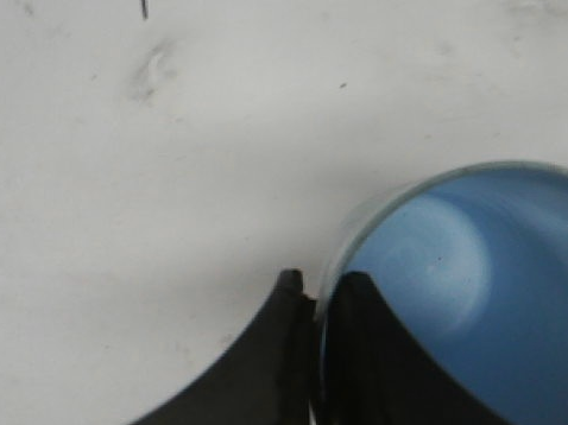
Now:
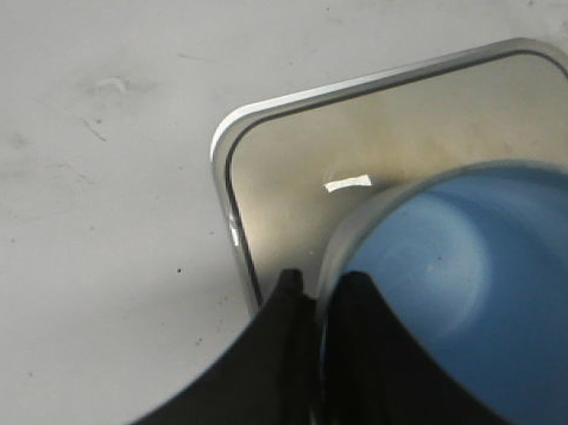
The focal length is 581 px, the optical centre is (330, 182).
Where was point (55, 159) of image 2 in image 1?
[473, 72]
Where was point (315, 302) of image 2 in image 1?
on the gripper
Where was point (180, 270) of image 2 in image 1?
out of view
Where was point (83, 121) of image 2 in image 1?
[501, 41]
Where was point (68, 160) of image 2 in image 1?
[483, 74]
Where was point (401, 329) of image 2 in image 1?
on the gripper
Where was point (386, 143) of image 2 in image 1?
out of view
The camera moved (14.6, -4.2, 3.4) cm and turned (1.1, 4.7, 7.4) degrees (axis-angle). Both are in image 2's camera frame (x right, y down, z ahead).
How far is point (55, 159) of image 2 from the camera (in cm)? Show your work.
Same point in image 1: (473, 72)
Lens distortion: small
Corrected for the turn = (473, 72) rotated by (-1.1, -4.7, -7.4) degrees = (409, 71)
Disparity in x = 409 - 55 = 354 px
Pixels from centre = 409 - 330 = 79 px
Depth = (focal length × move right - pixels from centre × move ahead) / disparity = (581 × 14.6 - 79 × 3.4) / 354 = (8482.6 - 268.6) / 354 = 8214 / 354 = 23.2 cm
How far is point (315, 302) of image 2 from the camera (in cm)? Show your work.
Same point in image 1: it moves with the camera, so can't triangulate
Depth by eye ≈ 11.5 cm
